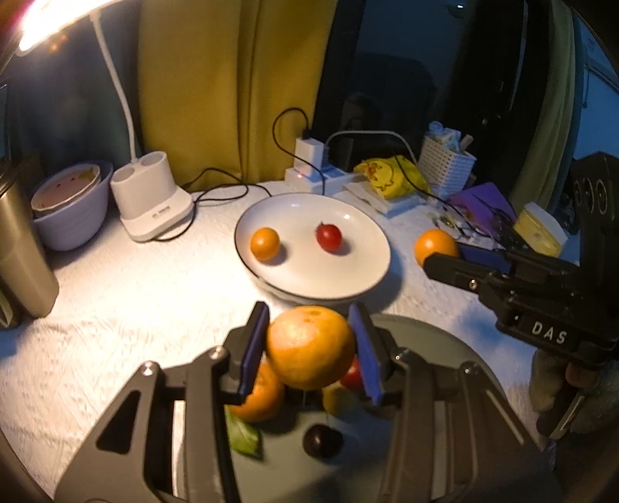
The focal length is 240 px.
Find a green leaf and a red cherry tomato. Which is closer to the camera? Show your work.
Green leaf: pixel (243, 437), depth ≈ 12.5 cm
Red cherry tomato: pixel (327, 235), depth ≈ 26.7 cm
Compare the depths: 12.5 < 26.7
Closer: green leaf
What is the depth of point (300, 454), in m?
0.12
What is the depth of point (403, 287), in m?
0.26
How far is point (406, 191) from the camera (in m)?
0.38
